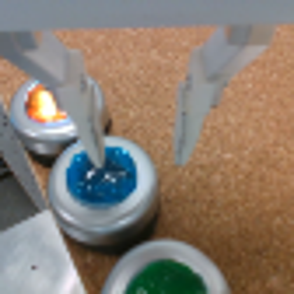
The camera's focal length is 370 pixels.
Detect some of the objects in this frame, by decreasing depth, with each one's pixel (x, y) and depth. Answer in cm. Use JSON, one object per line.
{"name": "silver jar with blue top", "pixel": [103, 208], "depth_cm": 20.8}
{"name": "silver jar with green top", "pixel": [169, 267], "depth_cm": 18.3}

